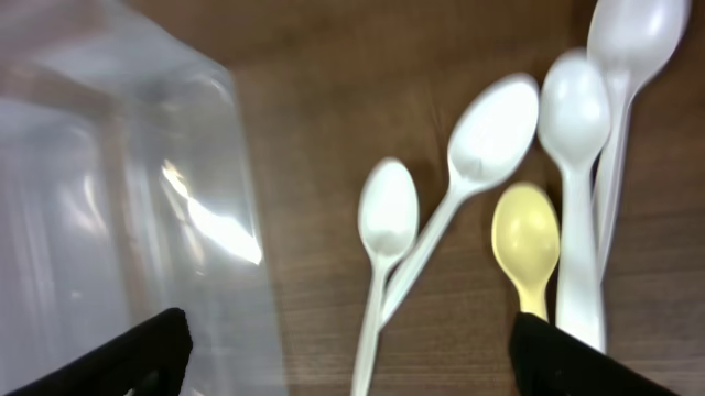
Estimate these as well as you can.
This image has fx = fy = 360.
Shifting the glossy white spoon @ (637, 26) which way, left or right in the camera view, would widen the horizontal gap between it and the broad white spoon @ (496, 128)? Right.
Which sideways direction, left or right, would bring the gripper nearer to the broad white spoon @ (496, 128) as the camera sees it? Right.
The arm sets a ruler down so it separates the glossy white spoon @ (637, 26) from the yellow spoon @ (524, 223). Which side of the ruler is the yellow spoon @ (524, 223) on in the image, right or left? Left.
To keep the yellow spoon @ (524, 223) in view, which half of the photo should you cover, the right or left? Left.
